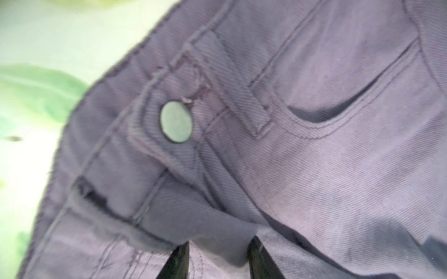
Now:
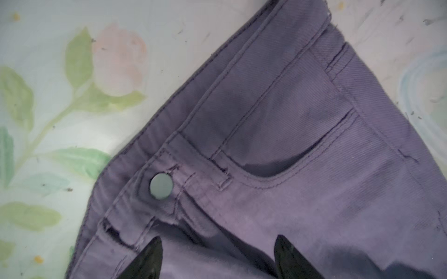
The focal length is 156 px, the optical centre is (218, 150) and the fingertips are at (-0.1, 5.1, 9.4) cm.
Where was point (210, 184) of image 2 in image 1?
[245, 127]
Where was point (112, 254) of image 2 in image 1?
[95, 235]
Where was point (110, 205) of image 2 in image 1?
[89, 154]
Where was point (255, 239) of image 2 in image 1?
[295, 209]
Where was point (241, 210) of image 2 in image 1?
[281, 168]
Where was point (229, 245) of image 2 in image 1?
[258, 219]
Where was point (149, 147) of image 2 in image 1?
[153, 68]
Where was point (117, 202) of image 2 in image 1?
[103, 147]
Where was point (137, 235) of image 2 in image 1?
[139, 198]
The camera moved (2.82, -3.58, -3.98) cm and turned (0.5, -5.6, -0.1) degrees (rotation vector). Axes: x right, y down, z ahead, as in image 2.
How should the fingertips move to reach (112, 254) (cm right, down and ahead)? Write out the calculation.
In image 1: (95, 235)
Lens distortion: small, but non-square pixels can throw off triangulation
Depth by eye ≈ 12.9 cm
Right of the camera ≈ -8.7 cm
Down from the camera ≈ 7.9 cm
From the fingertips = (right, down, depth) − fingertips = (-8.7, 7.9, 12.9) − (-0.1, 5.1, 9.4) = (-8.6, 2.8, 3.5) cm
Is that point where the fingertips would close? no
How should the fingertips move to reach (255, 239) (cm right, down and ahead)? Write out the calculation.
In image 1: (295, 209)
Lens distortion: small
With the camera's turn undone = (295, 209) rotated by (-0.5, 5.6, 0.1) degrees = (315, 214)
Disparity in x = 315 − 255 = 60 px
Pixels from centre = 315 − 218 = 97 px
Depth = (focal length × move right − pixels from centre × move ahead) ÷ disparity = (156 × 2.82 − 97 × (-3.98)) ÷ 60 = (439.92 − (-386.06)) ÷ 60 = 825.98 ÷ 60 = 13.8 cm
Right of the camera ≈ 3.3 cm
Down from the camera ≈ 7.3 cm
From the fingertips = (right, down, depth) − fingertips = (3.3, 7.3, 13.8) − (-0.1, 5.1, 9.4) = (3.4, 2.2, 4.4) cm
Is that point where the fingertips would close? no
